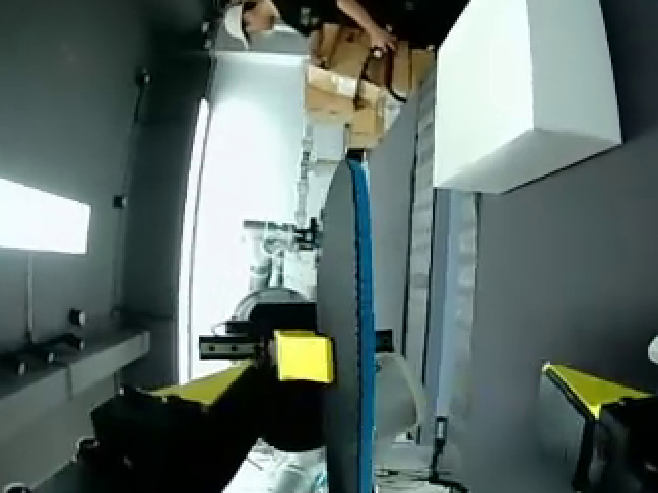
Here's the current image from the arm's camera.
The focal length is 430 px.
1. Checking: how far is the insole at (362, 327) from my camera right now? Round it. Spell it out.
fifteen centimetres
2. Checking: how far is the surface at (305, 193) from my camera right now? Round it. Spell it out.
four hundred seven centimetres
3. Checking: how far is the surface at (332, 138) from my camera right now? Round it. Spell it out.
four hundred thirteen centimetres
